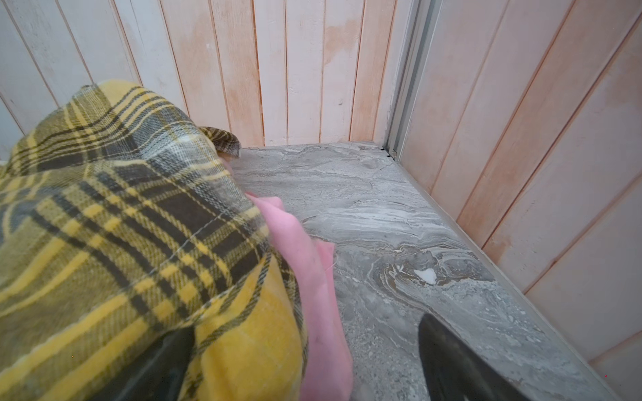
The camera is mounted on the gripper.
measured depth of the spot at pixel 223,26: 14.2 in.
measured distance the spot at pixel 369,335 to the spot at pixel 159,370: 6.6 in.
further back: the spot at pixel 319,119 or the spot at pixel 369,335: The spot at pixel 319,119.
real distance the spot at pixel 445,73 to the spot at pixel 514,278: 11.8 in.
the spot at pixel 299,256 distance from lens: 5.5 in.
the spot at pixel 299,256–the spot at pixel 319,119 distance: 15.2 in.
